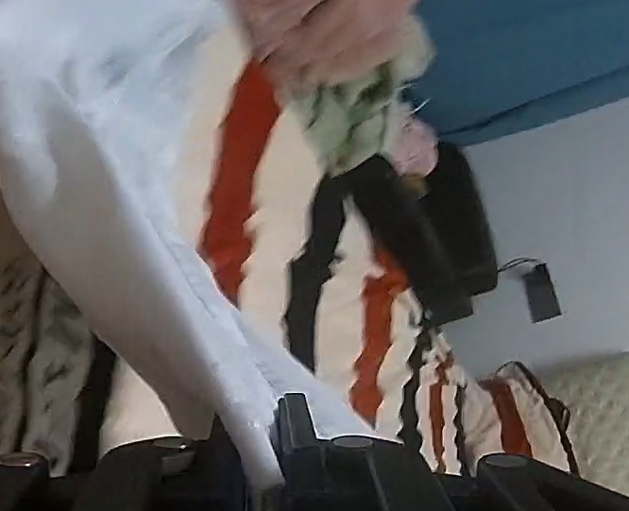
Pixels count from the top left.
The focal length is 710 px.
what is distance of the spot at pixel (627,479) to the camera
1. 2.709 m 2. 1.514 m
2
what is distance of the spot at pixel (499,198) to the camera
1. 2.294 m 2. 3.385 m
1
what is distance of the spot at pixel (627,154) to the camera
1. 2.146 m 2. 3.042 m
1
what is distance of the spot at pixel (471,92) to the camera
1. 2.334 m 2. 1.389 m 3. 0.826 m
1
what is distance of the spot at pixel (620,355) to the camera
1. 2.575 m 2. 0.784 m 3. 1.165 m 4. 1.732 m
4
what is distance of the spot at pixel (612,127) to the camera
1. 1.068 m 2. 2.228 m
2
